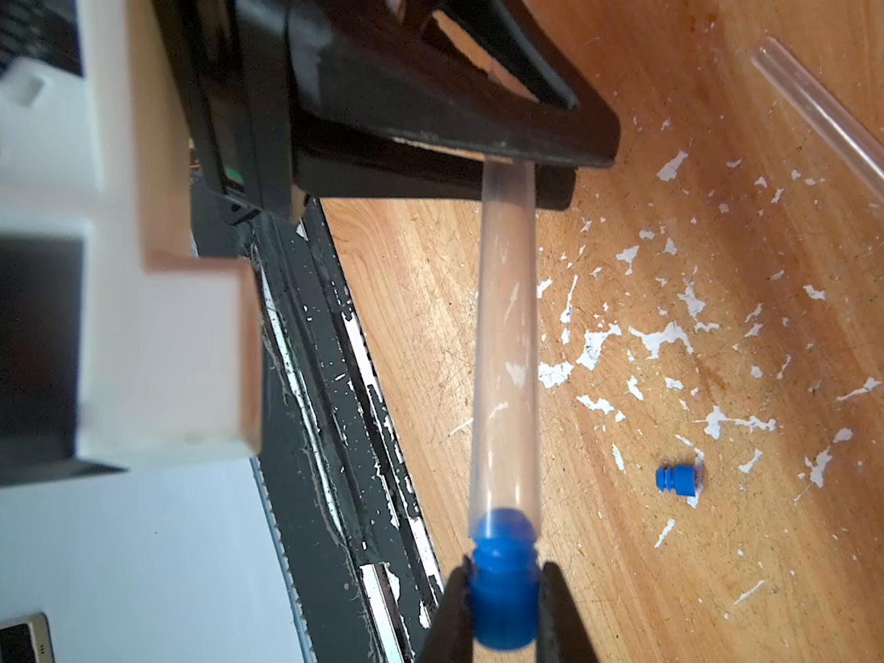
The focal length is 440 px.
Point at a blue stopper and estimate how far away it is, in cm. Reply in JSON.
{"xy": [504, 558], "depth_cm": 8.6}
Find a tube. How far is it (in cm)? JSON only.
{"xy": [837, 127], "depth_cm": 23.8}
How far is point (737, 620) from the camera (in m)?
0.247
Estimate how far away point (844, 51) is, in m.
0.239
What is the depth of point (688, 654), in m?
0.254
